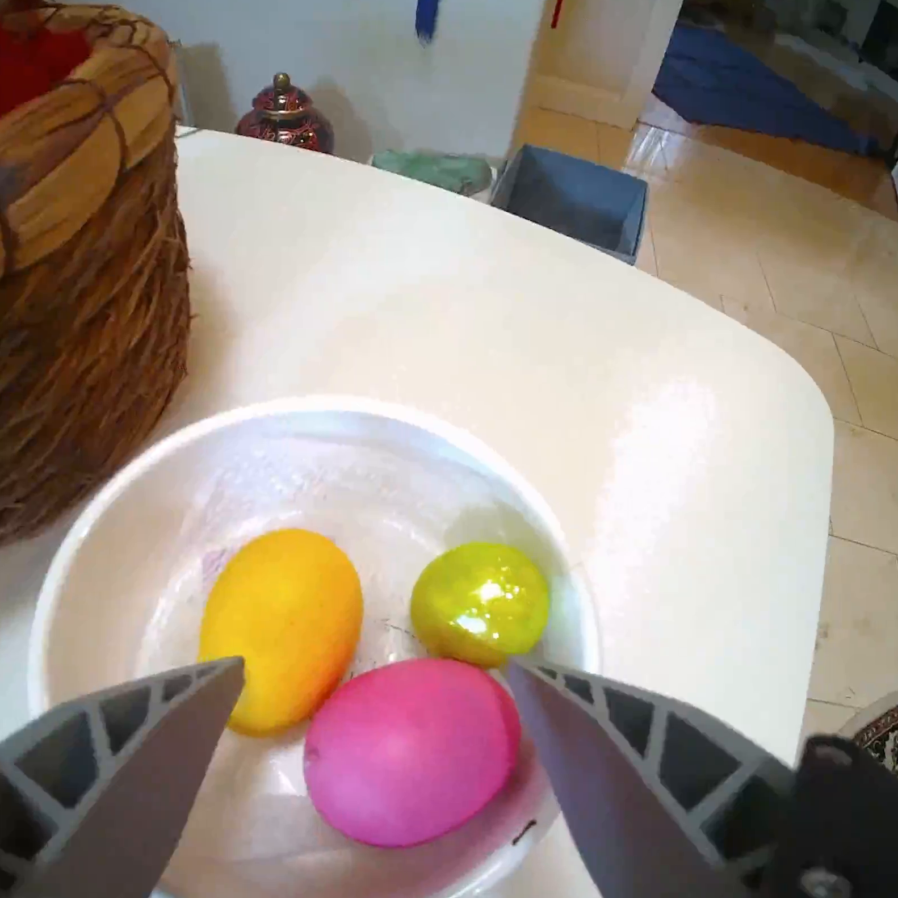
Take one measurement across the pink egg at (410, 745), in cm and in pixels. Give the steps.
Physical size ~ 3.8 cm
Endpoints: (385, 666), (439, 835)
Apparent size = sqrt((439 - 385)**2 + (835 - 666)**2) = 177 px
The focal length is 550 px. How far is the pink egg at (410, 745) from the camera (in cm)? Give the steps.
Distance from the camera = focal length * physical size / apparent size = 550 * 3.8 / 177 = 11.8 cm
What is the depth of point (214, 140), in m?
0.348
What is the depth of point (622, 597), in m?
0.197
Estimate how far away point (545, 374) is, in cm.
25.0
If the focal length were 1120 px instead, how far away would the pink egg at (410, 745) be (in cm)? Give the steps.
Distance from the camera = focal length * physical size / apparent size = 1120 * 3.8 / 177 = 24.0 cm
